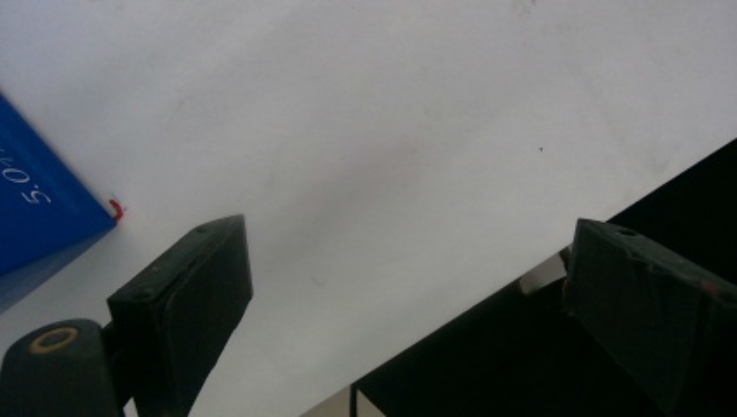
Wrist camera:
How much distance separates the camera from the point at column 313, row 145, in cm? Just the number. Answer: 18.0
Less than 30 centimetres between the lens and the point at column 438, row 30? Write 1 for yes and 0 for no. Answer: 1
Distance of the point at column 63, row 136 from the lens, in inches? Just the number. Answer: 6.8
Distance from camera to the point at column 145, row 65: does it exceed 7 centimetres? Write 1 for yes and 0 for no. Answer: 1
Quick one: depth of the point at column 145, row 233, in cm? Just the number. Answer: 18.4
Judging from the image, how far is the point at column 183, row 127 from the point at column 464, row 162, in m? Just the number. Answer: 0.135
